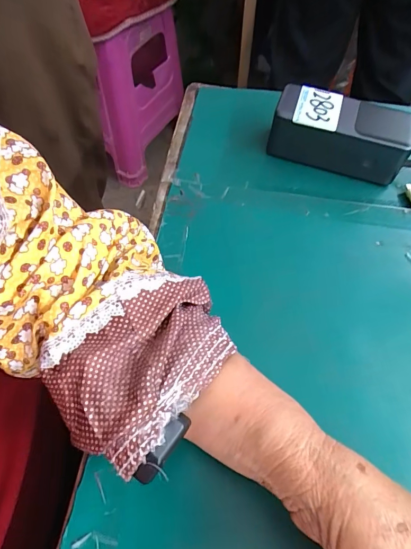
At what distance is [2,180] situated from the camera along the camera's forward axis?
193mm

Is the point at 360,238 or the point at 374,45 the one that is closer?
the point at 360,238

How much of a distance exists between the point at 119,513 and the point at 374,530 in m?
0.143

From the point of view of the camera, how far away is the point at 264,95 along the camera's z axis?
1.344 feet

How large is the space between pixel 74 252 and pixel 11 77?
37.1cm

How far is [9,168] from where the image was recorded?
194mm

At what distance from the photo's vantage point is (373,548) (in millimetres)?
156

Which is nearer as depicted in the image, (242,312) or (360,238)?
(242,312)

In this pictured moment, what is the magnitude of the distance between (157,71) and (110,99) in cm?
15.4

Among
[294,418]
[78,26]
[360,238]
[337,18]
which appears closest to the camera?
[294,418]

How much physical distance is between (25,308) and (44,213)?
54 mm

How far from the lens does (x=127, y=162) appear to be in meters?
1.156

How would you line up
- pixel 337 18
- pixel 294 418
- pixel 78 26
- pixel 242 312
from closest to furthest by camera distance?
pixel 294 418
pixel 242 312
pixel 78 26
pixel 337 18

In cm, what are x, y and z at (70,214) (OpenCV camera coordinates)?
(-8.1, -3.6, 22.6)

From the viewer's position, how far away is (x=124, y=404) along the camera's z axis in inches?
7.04

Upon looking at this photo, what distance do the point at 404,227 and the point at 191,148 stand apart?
0.721 feet

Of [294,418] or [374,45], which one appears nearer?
[294,418]

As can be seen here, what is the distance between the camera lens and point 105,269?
223 millimetres

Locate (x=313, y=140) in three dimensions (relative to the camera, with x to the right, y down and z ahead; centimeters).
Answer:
(10.1, -12.5, 35.1)

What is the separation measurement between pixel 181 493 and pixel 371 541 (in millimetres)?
114

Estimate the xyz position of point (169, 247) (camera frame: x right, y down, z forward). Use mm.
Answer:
(-31, -23, 323)

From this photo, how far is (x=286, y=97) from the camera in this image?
0.364 metres

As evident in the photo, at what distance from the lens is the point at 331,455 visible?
7.14 inches
